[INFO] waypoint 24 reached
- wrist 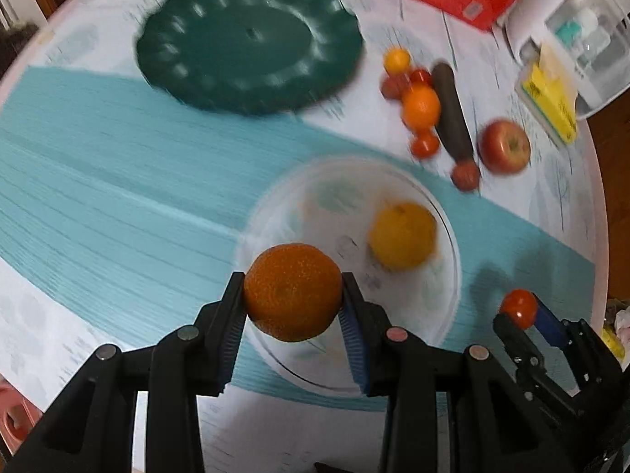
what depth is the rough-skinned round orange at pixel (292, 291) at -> 97 millimetres
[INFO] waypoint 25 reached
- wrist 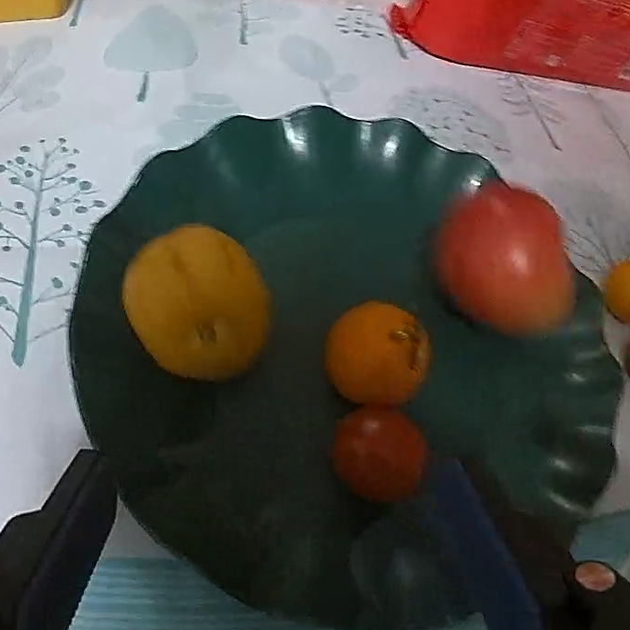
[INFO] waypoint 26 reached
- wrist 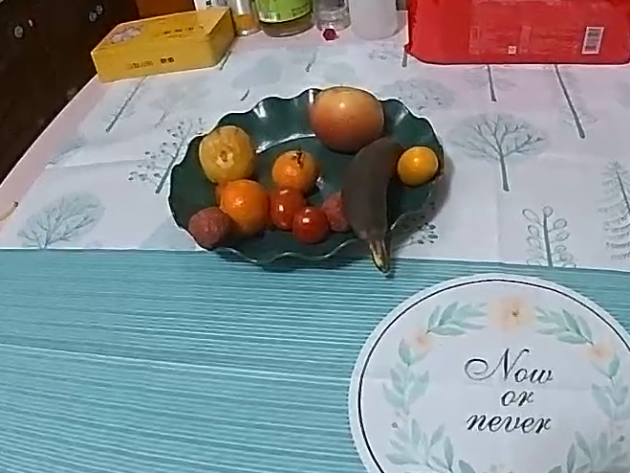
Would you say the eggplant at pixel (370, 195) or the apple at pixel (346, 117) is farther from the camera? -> The apple
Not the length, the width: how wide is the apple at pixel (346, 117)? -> 67 millimetres
